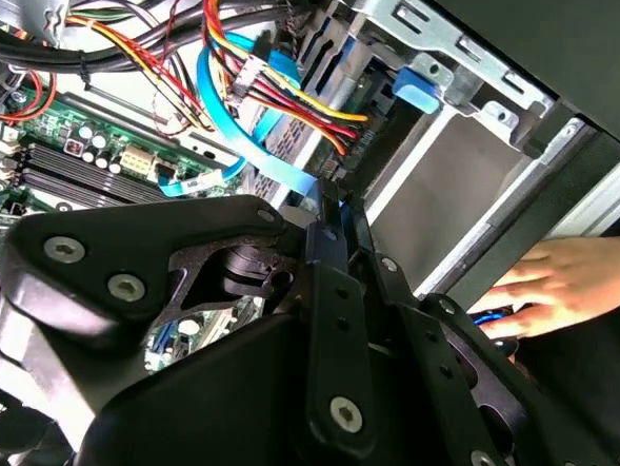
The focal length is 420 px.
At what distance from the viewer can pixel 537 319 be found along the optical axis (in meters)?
0.401

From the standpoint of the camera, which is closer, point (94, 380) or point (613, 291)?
point (94, 380)

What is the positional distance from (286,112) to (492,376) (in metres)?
0.108

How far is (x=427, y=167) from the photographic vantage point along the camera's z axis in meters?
0.265

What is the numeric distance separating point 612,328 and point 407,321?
25.49 inches

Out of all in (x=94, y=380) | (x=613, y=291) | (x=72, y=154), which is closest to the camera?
(x=94, y=380)

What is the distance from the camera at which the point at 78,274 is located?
6.7cm

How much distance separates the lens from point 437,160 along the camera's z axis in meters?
0.257

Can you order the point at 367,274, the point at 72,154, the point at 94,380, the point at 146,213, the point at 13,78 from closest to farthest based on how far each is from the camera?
the point at 94,380 → the point at 146,213 → the point at 367,274 → the point at 13,78 → the point at 72,154

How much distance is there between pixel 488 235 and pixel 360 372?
12.9cm

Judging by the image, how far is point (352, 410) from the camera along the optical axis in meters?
0.066

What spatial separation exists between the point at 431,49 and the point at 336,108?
1.63 inches

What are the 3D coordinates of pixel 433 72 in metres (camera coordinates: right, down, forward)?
(0.044, -0.057, 0.149)

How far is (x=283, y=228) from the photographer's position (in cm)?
11.4

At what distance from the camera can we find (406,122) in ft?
0.535

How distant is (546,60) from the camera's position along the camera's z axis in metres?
0.137

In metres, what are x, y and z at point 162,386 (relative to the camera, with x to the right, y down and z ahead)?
(-0.022, 0.023, 0.062)

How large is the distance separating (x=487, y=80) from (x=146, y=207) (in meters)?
0.119

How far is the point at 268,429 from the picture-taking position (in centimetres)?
6.4

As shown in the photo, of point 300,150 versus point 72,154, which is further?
point 72,154

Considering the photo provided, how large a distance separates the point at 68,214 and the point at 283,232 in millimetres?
53

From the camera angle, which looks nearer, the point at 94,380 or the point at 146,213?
the point at 94,380

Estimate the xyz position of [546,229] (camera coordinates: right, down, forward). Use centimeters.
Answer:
(10.0, -0.2, 17.7)
